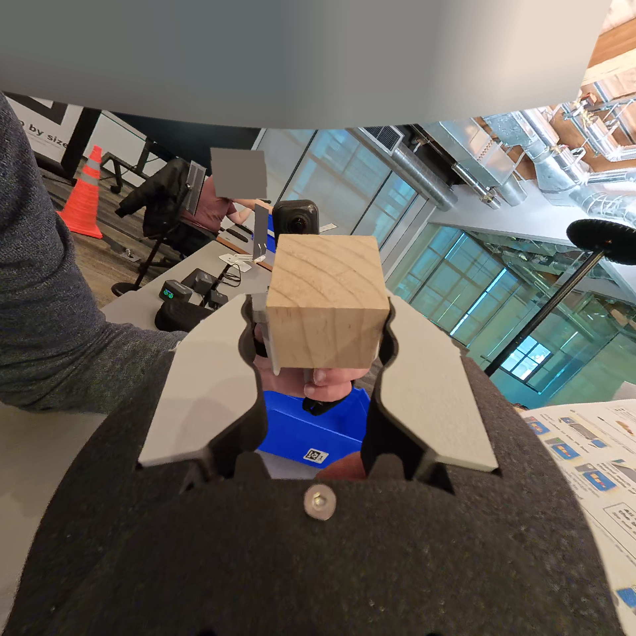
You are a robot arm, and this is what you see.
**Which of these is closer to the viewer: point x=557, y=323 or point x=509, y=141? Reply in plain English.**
Closer: point x=509, y=141

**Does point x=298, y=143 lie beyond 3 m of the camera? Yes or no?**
Yes

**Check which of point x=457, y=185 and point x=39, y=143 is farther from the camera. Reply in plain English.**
I'd go with point x=457, y=185.

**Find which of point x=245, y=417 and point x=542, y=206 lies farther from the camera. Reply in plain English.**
It's point x=542, y=206.

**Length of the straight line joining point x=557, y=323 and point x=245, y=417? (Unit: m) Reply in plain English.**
Straight line: 5.96 m.

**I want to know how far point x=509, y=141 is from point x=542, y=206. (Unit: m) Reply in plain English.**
roughly 1.05 m

